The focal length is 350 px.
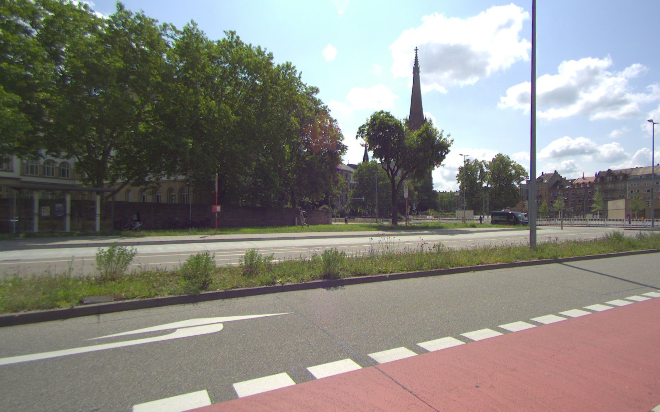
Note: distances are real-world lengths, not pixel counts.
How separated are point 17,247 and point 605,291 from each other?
19849mm

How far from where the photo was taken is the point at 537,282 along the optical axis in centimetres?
727

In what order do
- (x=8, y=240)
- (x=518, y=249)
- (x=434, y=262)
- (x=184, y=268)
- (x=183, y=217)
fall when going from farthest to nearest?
(x=183, y=217)
(x=8, y=240)
(x=518, y=249)
(x=434, y=262)
(x=184, y=268)

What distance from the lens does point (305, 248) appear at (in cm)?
1425

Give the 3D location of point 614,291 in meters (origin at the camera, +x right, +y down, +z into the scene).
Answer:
(5.36, 1.55, 6.52)

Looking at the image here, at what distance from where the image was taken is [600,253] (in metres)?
12.0

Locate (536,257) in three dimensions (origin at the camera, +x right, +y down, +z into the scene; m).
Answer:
(6.07, 1.46, 10.26)

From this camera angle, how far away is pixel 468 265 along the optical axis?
883cm

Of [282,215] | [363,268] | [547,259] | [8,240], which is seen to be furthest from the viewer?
[282,215]

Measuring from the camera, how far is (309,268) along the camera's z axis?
7560 mm

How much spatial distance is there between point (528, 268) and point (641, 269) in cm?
309

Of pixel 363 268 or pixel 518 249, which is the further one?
pixel 518 249

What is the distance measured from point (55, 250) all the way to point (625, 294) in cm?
1783

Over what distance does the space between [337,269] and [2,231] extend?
68.1 ft

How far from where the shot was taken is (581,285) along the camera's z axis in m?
7.09

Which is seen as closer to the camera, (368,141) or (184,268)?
(184,268)

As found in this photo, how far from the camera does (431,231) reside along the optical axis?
26127mm

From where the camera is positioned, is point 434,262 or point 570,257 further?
point 570,257

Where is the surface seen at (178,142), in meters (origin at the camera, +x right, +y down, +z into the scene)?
(-10.98, -4.42, 25.97)

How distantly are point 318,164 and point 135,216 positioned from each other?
23.5 meters

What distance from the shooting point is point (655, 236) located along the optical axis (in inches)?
607

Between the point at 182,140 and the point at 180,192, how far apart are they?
26.4 m

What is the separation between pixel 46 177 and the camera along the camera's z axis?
184 ft
